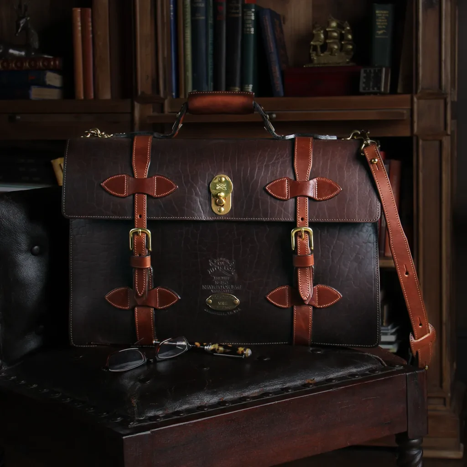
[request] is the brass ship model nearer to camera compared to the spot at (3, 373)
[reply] no
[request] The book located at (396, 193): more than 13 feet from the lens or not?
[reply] no
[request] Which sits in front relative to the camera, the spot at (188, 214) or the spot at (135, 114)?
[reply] The spot at (188, 214), by the look of it.
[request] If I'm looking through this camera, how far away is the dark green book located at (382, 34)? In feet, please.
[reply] Roughly 6 feet from the viewpoint.
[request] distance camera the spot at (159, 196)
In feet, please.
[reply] Its depth is about 5 feet.
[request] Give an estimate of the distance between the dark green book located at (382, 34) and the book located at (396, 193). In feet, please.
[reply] ~1 foot
